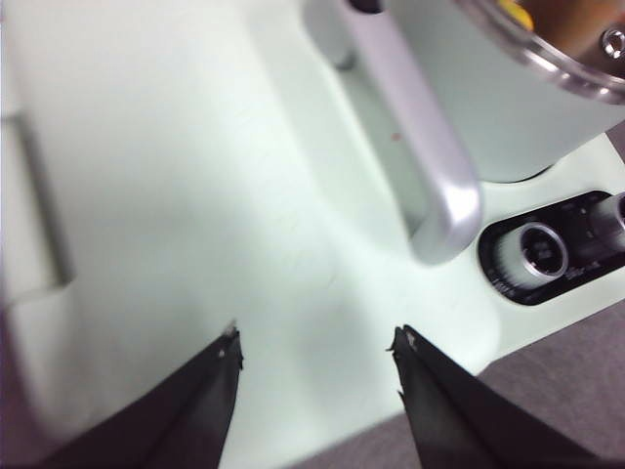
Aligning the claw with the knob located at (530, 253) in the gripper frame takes 112mm right and 22mm down.
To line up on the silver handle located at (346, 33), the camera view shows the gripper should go up.
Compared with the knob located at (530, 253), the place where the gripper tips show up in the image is lower.
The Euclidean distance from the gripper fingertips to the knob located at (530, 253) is 162mm.
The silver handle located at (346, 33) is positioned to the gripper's right.
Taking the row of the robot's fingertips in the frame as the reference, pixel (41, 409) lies below it.
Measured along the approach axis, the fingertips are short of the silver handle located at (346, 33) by 111mm.
